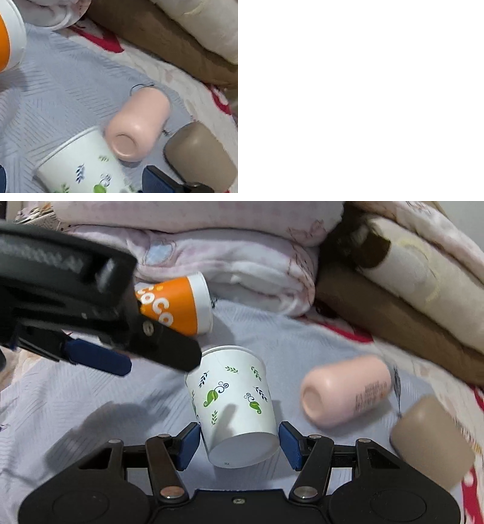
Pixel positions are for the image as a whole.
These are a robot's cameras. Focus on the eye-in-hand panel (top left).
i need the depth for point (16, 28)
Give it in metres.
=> That's 0.212 m.
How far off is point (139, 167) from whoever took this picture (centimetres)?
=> Somewhere near 34.2 cm.
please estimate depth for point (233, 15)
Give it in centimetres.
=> It's 62.0 cm away.
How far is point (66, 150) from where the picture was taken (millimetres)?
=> Somewhere near 193 mm.
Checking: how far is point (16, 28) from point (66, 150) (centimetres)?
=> 10.9 cm
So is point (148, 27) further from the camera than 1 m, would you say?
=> No
